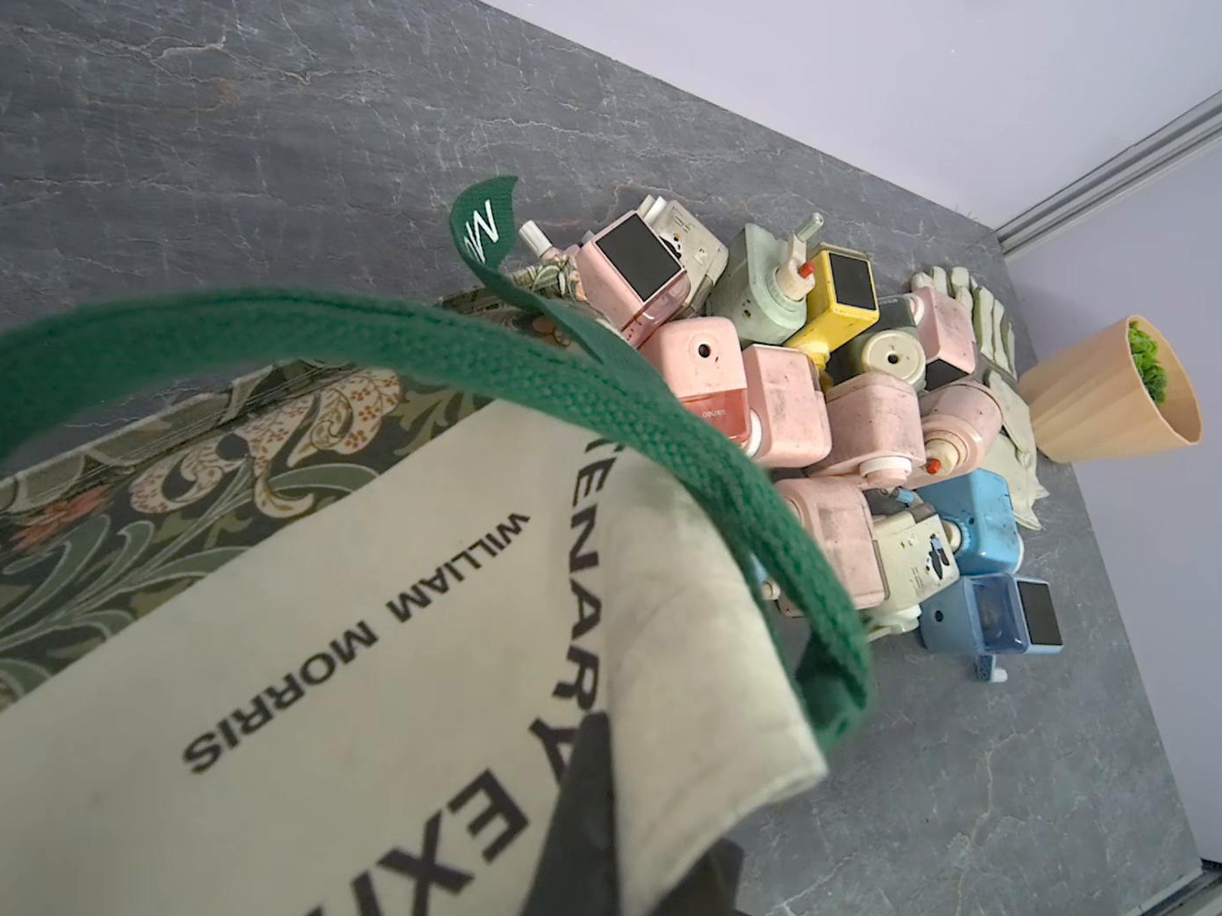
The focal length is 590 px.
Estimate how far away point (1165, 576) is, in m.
0.643
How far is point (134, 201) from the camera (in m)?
0.306
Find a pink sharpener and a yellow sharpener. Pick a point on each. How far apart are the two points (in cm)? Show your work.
Pink sharpener: at (786, 401), depth ≈ 38.6 cm
Yellow sharpener: at (844, 292), depth ≈ 42.8 cm
Offset across the image ≈ 9.3 cm
Depth offset = 42.8 - 38.6 = 4.2 cm
Distance = √(offset across the image² + depth offset²) = √(9.3² + 4.2²) = 10.2 cm
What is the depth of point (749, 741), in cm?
7.1
